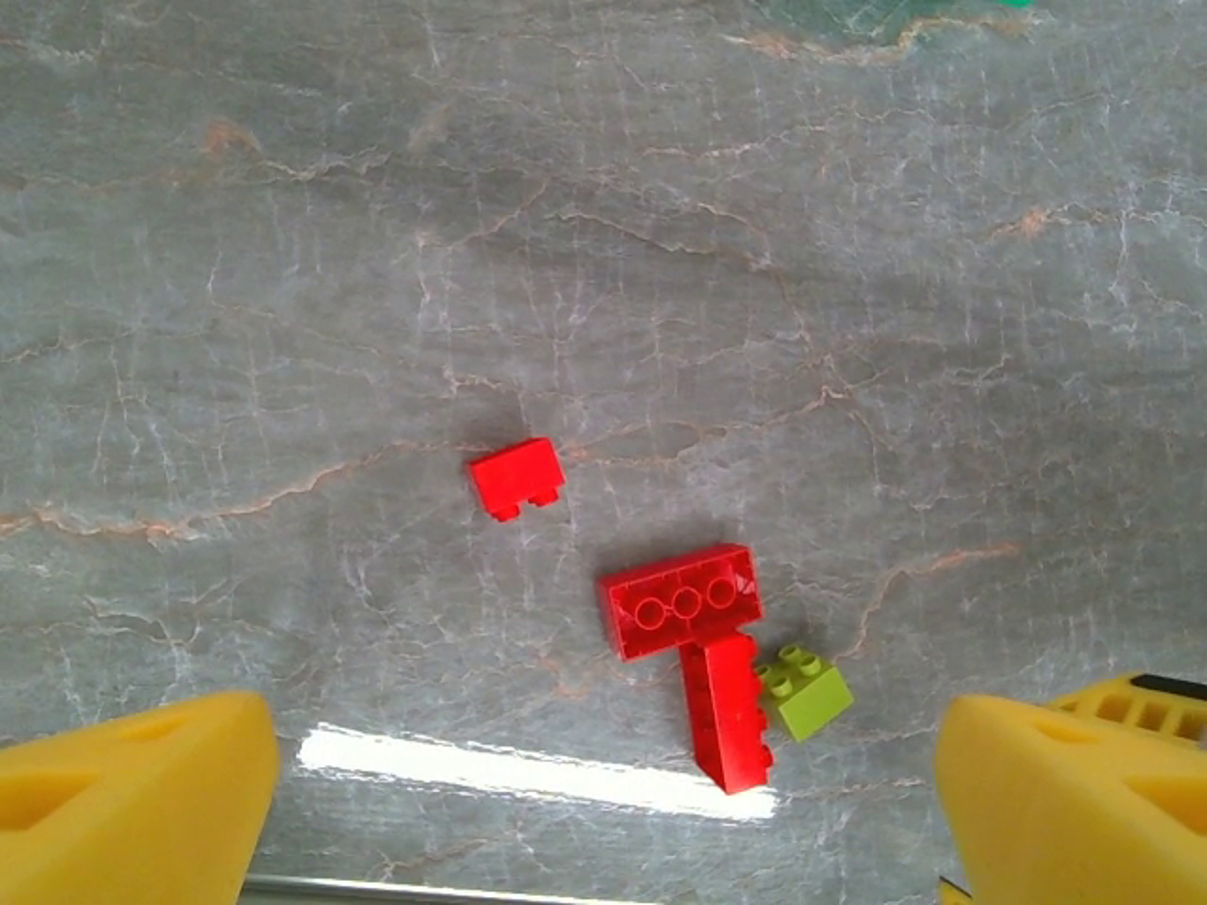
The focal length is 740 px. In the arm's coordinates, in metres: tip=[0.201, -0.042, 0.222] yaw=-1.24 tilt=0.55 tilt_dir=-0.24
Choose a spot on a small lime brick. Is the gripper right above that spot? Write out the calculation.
Small lime brick: at (806, 692)
Where the gripper would land: (442, 546)
Offset right in the image ~ 0.146 m
Offset up in the image ~ -0.065 m
Image right, in the arm's axes = (cos(yaw), sin(yaw)) = (cos(-1.24), sin(-1.24)) = (0.325, -0.946)
Image up, in the arm's axes = (-sin(yaw), cos(yaw)) = (0.946, 0.325)
Move = offset right * image right + offset up * image up = 0.146 * (0.325, -0.946) + (-0.065) * (0.946, 0.325) = (-0.014, -0.159) m
Target = tip + move = (0.201, -0.042) + (-0.014, -0.159) = (0.187, -0.201) m
Distance to move = sqrt((-0.014)**2 + (-0.159)**2) = 0.160 m
Lined up (within 0.02 m)? 0.160 >= 0.02, so no
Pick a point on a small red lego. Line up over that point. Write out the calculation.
Small red lego: at (521, 472)
Where the gripper would land: (442, 546)
Offset right in the image ~ 0.027 m
Offset up in the image ~ 0.030 m
Image right, in the arm's axes = (cos(yaw), sin(yaw)) = (cos(-1.24), sin(-1.24)) = (0.325, -0.946)
Image up, in the arm's axes = (-sin(yaw), cos(yaw)) = (0.946, 0.325)
Move = offset right * image right + offset up * image up = 0.027 * (0.325, -0.946) + 0.030 * (0.946, 0.325) = (0.037, -0.016) m
Target = tip + move = (0.201, -0.042) + (0.037, -0.016) = (0.238, -0.058) m
Distance to move = sqrt(0.037**2 + (-0.016)**2) = 0.040 m
Lined up already (within 0.02 m)? 0.040 >= 0.02, so no
